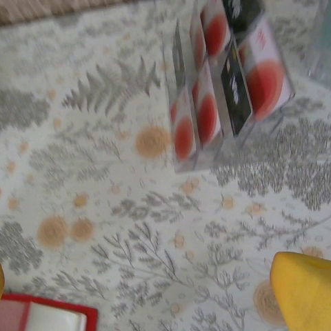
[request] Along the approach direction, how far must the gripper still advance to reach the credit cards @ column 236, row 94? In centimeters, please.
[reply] 19.1
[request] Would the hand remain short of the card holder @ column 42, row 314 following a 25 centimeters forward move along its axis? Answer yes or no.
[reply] No.
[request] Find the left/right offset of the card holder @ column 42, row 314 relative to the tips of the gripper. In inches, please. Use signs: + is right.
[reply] -4.2
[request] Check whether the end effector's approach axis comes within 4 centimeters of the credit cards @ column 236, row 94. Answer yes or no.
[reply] No.
